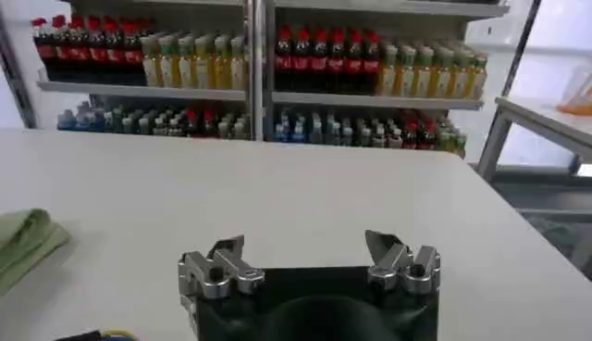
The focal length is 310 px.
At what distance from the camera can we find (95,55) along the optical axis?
122.4 cm

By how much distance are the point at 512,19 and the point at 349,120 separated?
1048 millimetres

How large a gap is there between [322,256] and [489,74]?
73.16 inches

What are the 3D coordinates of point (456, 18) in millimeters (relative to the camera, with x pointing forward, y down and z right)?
(1434, -746, 740)

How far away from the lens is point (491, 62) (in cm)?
168.8

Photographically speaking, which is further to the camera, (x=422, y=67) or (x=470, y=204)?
(x=422, y=67)

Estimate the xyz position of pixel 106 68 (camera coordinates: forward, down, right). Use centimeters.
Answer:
(126.2, -45.0, -80.3)

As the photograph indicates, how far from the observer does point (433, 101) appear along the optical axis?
1.259m

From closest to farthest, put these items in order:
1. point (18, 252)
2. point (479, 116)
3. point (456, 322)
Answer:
point (456, 322), point (18, 252), point (479, 116)

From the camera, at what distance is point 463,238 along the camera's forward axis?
0.385 m

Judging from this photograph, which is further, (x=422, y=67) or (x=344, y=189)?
(x=422, y=67)

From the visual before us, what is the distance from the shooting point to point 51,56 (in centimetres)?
123.4

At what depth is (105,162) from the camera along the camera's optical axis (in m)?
0.518

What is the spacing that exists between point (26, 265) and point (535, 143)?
261.1cm

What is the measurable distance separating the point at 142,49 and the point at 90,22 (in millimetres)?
271

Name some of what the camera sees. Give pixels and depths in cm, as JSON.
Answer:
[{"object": "green shirt", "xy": [26, 243], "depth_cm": 32.8}]

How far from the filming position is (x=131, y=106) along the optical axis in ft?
4.890

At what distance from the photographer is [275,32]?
1.199m
